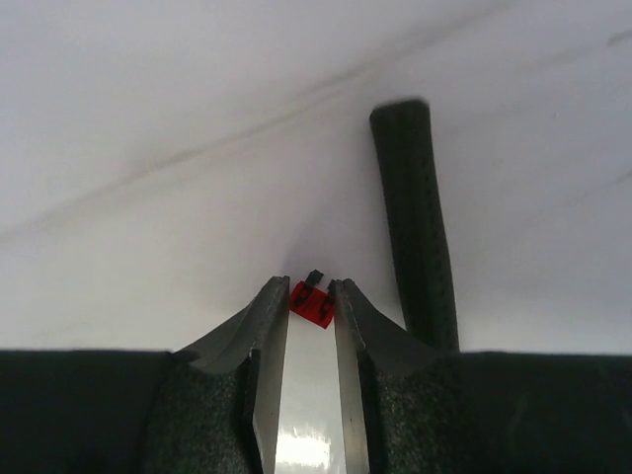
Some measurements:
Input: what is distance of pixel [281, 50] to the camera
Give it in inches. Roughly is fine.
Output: 5 in
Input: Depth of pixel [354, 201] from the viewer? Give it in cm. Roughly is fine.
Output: 15 cm
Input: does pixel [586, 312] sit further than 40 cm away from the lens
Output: Nope
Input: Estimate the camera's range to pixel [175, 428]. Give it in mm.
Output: 36 mm
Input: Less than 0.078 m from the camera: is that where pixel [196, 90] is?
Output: Nope
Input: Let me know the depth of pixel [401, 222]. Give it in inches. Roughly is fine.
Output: 5 in
